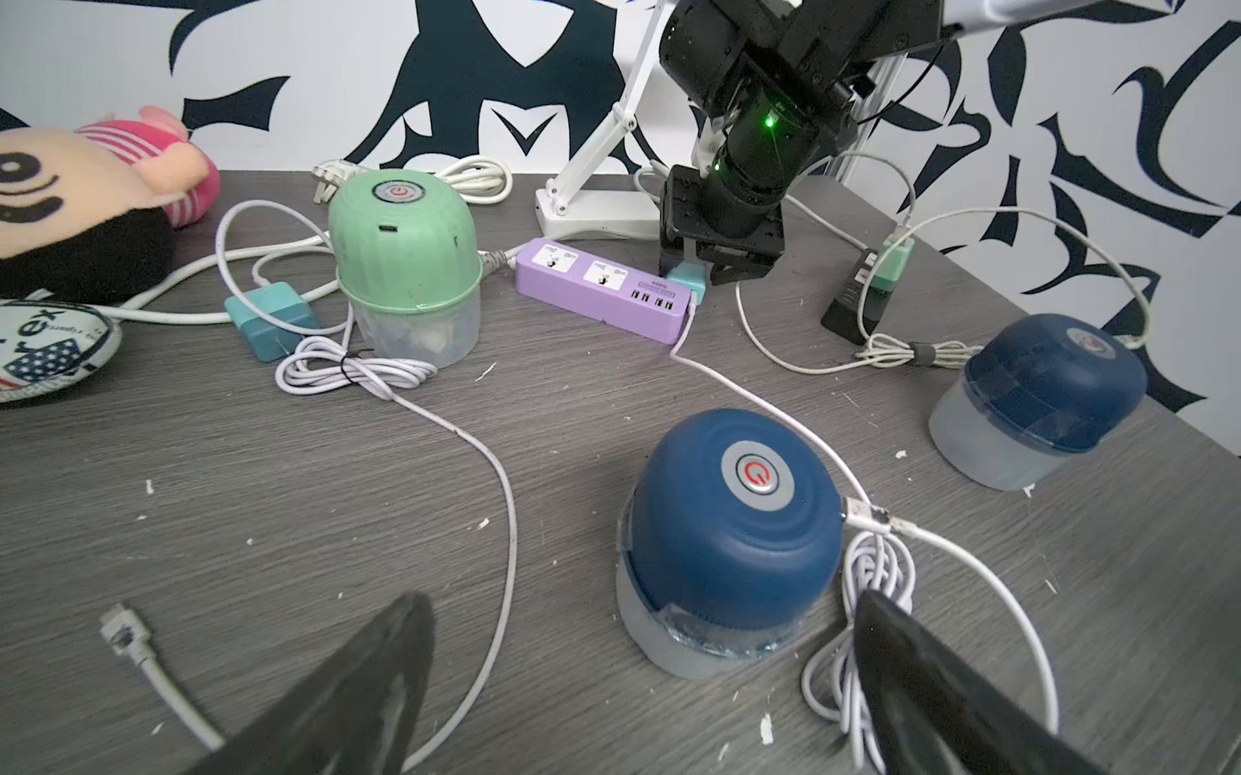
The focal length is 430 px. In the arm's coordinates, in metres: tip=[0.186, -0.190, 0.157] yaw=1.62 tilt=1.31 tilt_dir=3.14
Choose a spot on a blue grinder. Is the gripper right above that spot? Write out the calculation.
Blue grinder: pixel (732, 529)
Spot straight below the gripper: (567, 753)
Gap right in the image ~ 0.044 m
Gap up in the image ~ 0.045 m
Image right, in the arm's axes = (cos(yaw), sin(yaw)) = (cos(1.62), sin(1.62)) = (-0.049, 0.999)
Image up, in the arm's axes = (-sin(yaw), cos(yaw)) = (-0.999, -0.049)
Move = gap right * image right + gap up * image up = 0.044 * (-0.049, 0.999) + 0.045 * (-0.999, -0.049) = (-0.047, 0.042) m
New position = tip + move = (0.186, -0.190) + (-0.047, 0.042) = (0.139, -0.148) m
Distance to move = sqrt((-0.047)**2 + 0.042**2) = 0.063 m
Lined up (within 0.02 m)? 0.063 >= 0.02, so no
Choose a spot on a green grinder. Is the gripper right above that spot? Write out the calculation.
Green grinder: pixel (403, 254)
Spot straight below the gripper: (567, 753)
Gap right in the image ~ -0.127 m
Gap up in the image ~ 0.195 m
Image right, in the arm's axes = (cos(yaw), sin(yaw)) = (cos(1.62), sin(1.62)) = (-0.049, 0.999)
Image up, in the arm's axes = (-sin(yaw), cos(yaw)) = (-0.999, -0.049)
Move = gap right * image right + gap up * image up = -0.127 * (-0.049, 0.999) + 0.195 * (-0.999, -0.049) = (-0.189, -0.136) m
New position = tip + move = (0.186, -0.190) + (-0.189, -0.136) = (-0.003, -0.326) m
Distance to move = sqrt((-0.189)**2 + (-0.136)**2) = 0.233 m
Lined up (within 0.02 m)? 0.233 >= 0.02, so no
